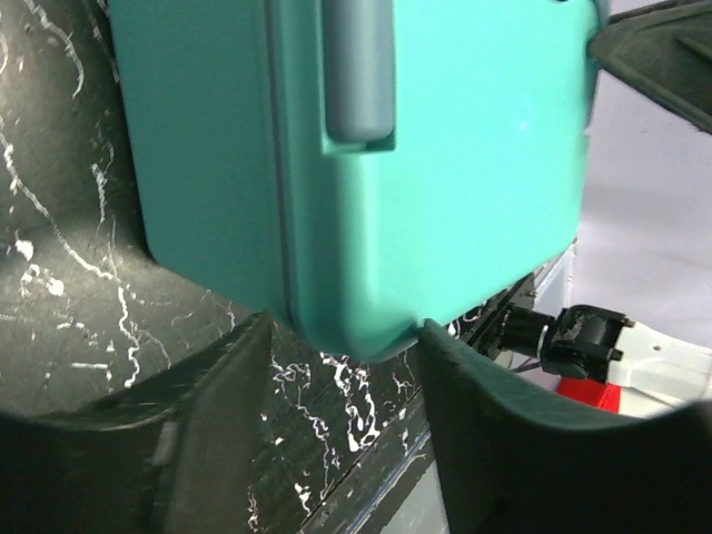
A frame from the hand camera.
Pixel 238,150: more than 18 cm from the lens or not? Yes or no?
no
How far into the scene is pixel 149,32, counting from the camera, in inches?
6.6 in
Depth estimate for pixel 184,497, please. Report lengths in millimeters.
74 mm
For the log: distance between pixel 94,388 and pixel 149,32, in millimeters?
172 mm
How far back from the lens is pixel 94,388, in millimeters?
224 mm
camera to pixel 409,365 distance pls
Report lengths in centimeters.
45.1 cm
